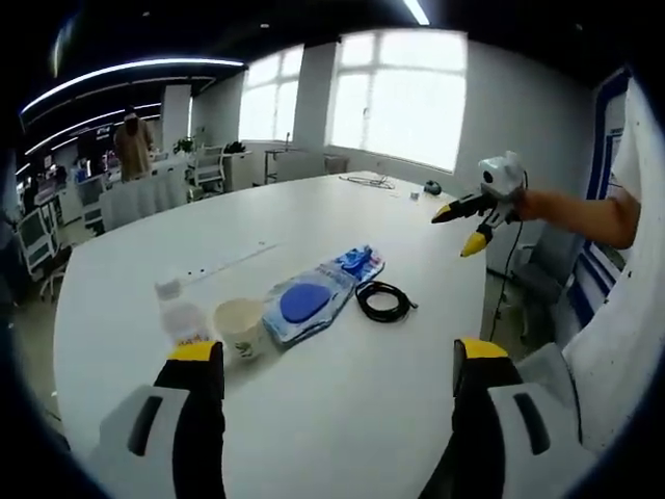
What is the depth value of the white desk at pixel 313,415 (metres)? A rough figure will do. 0.23 m
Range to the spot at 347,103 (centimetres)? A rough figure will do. 242 cm
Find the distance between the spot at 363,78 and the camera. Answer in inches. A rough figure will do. 85 in
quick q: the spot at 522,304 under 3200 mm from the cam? Yes
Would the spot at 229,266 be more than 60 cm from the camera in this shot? No
